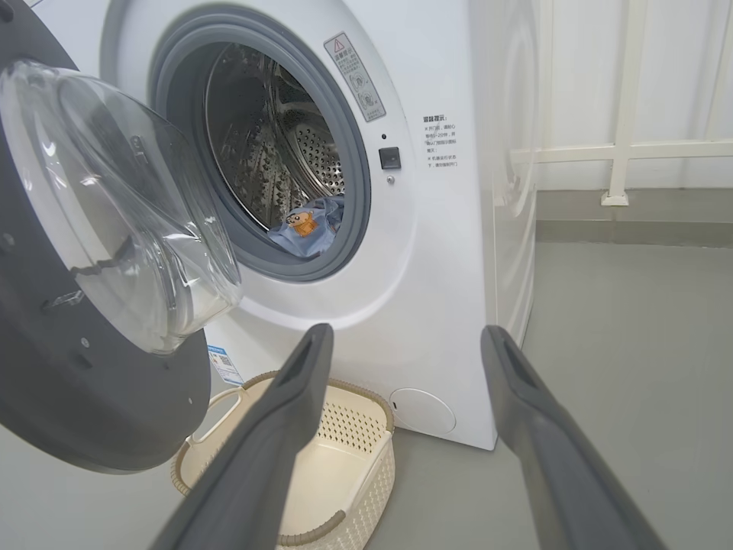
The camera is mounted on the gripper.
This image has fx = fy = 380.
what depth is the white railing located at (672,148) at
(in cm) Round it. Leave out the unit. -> 101
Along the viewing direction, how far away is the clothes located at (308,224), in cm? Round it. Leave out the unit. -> 60
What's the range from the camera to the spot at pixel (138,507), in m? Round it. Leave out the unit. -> 0.63
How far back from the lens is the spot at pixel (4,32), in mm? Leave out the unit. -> 286
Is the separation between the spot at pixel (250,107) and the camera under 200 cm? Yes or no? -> Yes
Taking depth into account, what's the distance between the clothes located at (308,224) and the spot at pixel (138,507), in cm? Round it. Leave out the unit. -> 56
